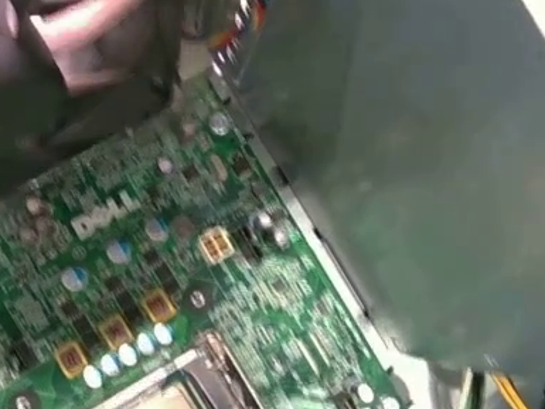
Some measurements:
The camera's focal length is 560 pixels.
quick q: the green motherboard at pixel [47, 333] under 48 cm from the cam? yes
How far from the camera would you say the spot at [405, 70] is? 13.1 cm
Which of these two is further from the camera: the spot at [506, 99], the spot at [88, 272]? the spot at [88, 272]
how far apart the spot at [506, 99] and the green motherboard at pixel [47, 333] 17.0 cm
Estimate how far from the lens the spot at [365, 38] is. 13.9 cm
Distance of the spot at [71, 404] from the lens? 19.7 cm
